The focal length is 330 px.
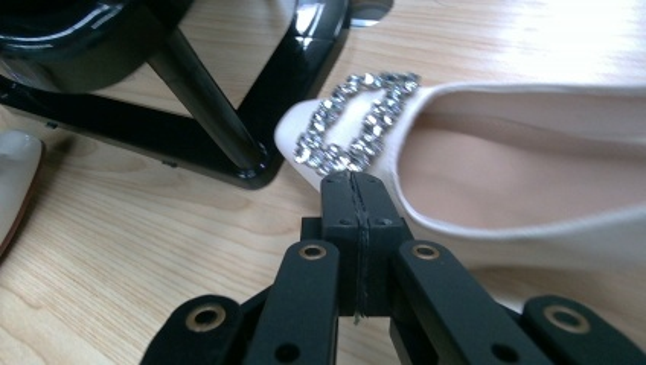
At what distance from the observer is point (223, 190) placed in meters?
0.19

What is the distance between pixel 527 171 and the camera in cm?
15.0

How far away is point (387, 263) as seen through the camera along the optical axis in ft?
0.26

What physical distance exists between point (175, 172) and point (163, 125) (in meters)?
0.03

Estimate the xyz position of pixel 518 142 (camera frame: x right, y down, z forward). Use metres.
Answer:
(0.092, -0.019, 0.154)

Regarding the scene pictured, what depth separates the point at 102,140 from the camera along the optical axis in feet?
0.74

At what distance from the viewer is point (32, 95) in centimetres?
25.9

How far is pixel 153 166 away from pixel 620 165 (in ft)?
0.78

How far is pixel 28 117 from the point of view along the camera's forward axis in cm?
26.5

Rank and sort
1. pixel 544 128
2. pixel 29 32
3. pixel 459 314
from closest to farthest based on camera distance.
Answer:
pixel 459 314
pixel 29 32
pixel 544 128

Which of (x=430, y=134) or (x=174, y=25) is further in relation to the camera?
(x=430, y=134)

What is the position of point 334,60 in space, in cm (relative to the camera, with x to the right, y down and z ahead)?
(0.8, -7.8, 21.0)

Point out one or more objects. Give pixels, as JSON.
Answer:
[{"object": "rhinestone buckle", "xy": [354, 120]}]

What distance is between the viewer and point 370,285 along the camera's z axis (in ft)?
0.26

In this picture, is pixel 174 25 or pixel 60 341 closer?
pixel 174 25

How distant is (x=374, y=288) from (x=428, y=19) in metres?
0.19

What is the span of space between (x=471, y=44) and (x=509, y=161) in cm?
8.2

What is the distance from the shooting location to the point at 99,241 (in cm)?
19.1
